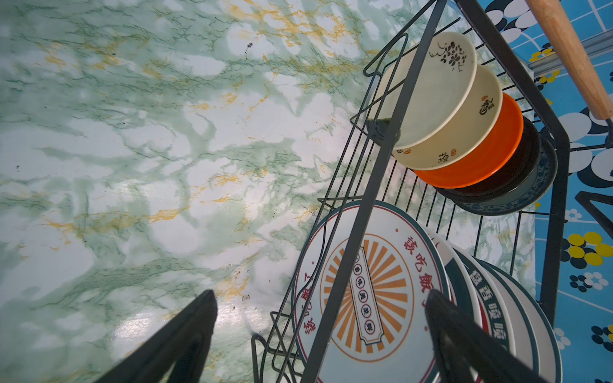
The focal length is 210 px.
**Question:** Now find how far pixel <403, 185> is from pixel <280, 61>. [millimeters]
**Answer:** 270

**Question:** Tell me which of pixel <280, 61> and pixel <476, 361> is more distant from the lens.
**Answer:** pixel <280, 61>

**Question:** how far away is pixel <212, 316> from the camera in this shot
[millimeters]
**Answer:** 88

**Question:** How much more depth does pixel <524, 183> have than pixel <73, 273>? [millimeters]
**Answer:** 70

**Question:** What is the Euclidean distance between pixel <73, 273> and pixel <132, 340>? [millimeters]
**Answer:** 80

**Question:** In three-dimensional space, how far apart are pixel <476, 361> and pixel <524, 183>? [millimeters]
**Answer:** 291

